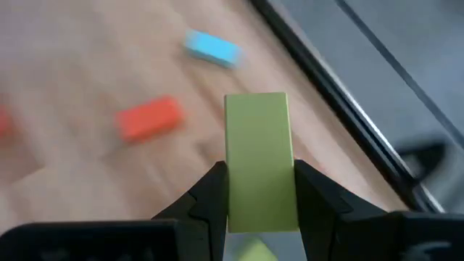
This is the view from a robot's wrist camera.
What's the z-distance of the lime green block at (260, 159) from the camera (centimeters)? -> 10.0 cm.
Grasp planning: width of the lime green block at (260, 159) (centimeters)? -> 2.8 cm.
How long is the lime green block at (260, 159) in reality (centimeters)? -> 5.9 cm.
